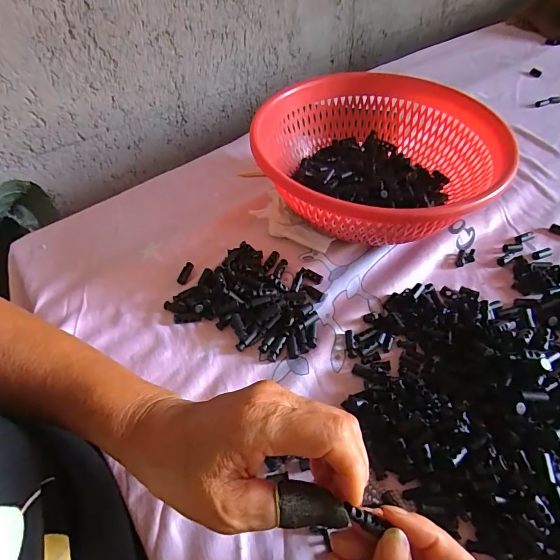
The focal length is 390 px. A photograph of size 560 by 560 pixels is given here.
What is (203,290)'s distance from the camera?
381 mm

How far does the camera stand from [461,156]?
1.462ft

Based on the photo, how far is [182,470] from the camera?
0.204 meters

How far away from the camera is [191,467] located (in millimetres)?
201

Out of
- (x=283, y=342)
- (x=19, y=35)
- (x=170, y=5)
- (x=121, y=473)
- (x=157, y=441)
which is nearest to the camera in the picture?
(x=157, y=441)

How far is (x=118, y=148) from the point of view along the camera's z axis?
28.55 inches

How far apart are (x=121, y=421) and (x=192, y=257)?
0.706 ft

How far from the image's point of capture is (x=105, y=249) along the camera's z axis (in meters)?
0.435

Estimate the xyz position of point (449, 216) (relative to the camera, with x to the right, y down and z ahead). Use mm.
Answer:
(142, -53, 324)

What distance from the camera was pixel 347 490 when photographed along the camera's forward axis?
19.7 cm

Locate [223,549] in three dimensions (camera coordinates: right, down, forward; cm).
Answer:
(-3.8, 17.8, 25.6)

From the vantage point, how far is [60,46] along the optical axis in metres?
0.576

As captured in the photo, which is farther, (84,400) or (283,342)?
(283,342)

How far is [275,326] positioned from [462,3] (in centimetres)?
108.5

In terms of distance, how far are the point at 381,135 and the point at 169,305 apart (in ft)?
1.132

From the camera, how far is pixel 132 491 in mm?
281

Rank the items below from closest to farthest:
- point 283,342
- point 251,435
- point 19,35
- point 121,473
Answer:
1. point 251,435
2. point 121,473
3. point 283,342
4. point 19,35

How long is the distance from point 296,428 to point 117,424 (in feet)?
0.374

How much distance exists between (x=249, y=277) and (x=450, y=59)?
60.3cm

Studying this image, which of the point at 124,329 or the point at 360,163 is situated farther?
the point at 360,163

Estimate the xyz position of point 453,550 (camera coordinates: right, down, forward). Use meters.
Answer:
(0.086, 0.135, 0.193)

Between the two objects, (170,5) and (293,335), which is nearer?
(293,335)

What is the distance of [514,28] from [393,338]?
0.792 metres
